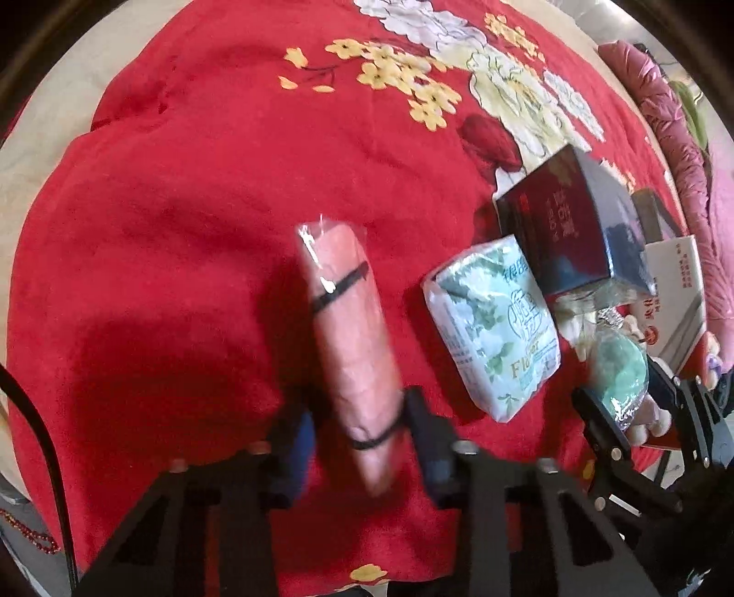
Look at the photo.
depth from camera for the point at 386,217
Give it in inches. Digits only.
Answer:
4.4
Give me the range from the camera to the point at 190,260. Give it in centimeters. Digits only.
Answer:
9.0
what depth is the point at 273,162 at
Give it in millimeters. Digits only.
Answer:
98
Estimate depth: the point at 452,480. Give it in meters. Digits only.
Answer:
0.069
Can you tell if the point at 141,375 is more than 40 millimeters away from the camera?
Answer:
yes
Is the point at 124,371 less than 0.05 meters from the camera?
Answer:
no
